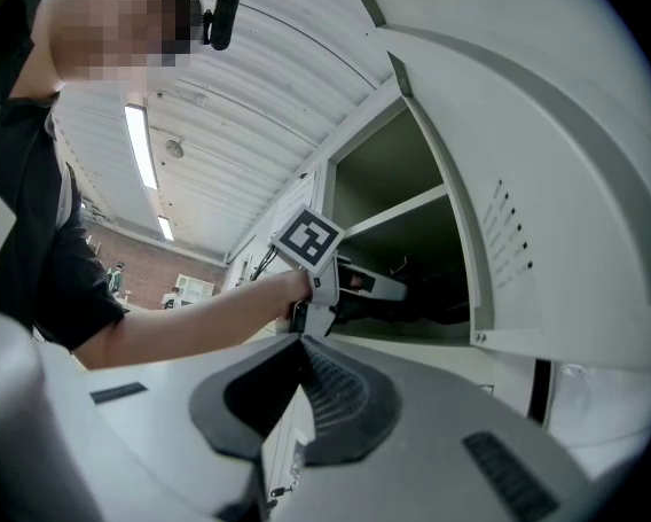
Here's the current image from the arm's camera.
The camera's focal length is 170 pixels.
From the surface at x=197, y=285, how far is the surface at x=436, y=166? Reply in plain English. My estimate is 528 centimetres.
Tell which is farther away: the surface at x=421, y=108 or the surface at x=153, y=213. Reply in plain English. My answer is the surface at x=153, y=213.
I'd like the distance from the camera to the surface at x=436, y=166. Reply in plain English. Approximately 39 centimetres.
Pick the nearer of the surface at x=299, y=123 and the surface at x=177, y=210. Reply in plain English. The surface at x=299, y=123 is closer to the camera.
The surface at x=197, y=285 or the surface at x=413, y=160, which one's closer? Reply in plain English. Pretty sure it's the surface at x=413, y=160.
